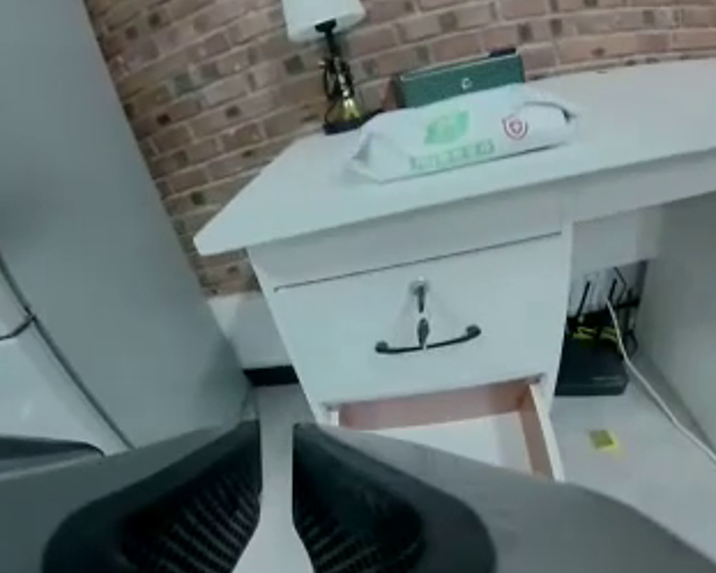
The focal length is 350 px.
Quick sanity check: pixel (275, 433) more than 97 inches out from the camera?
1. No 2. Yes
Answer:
1. No
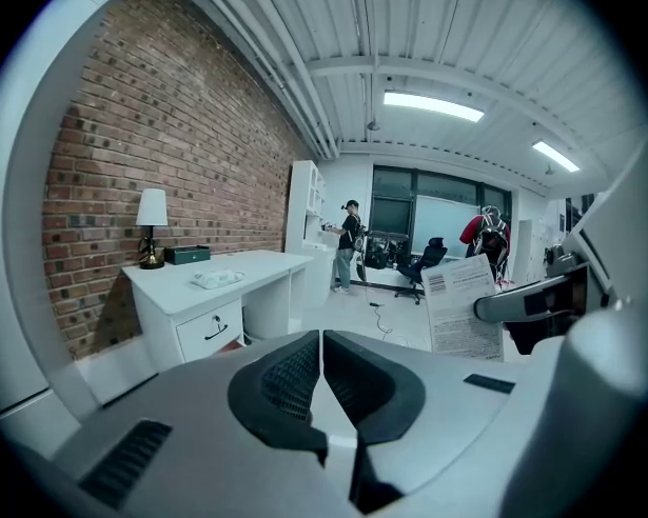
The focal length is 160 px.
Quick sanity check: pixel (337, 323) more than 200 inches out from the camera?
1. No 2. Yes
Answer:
1. No
